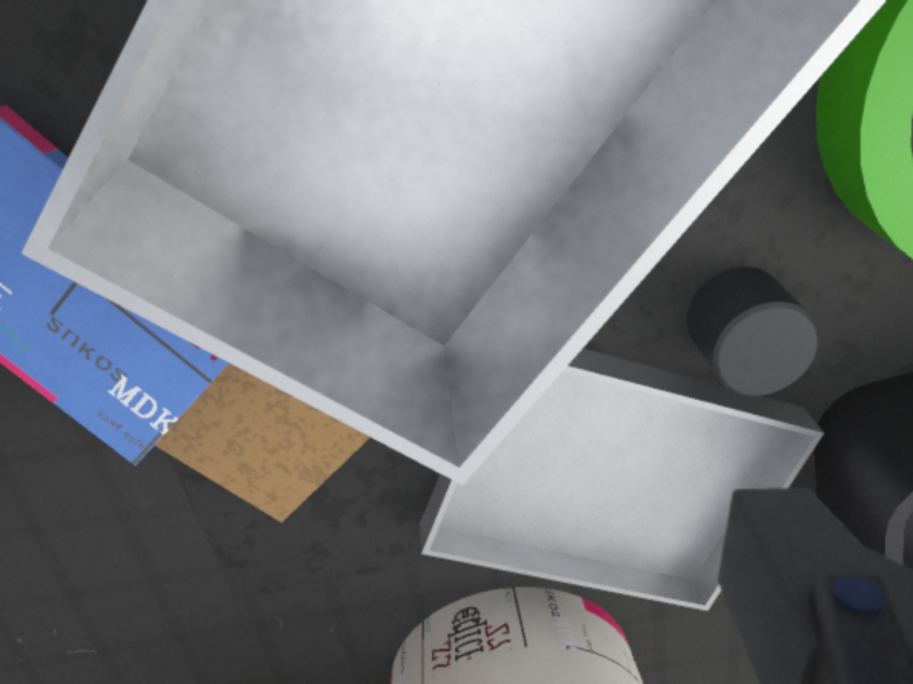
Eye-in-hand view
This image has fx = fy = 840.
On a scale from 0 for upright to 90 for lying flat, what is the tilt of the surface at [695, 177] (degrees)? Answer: 0°
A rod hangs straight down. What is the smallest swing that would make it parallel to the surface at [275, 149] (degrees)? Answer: 90°
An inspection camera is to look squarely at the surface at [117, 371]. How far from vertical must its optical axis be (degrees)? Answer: 11°
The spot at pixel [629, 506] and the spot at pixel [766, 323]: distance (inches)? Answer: 3.4 inches
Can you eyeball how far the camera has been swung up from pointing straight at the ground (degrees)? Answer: 29°
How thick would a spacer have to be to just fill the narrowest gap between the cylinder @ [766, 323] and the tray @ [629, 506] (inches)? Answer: 0.4 inches
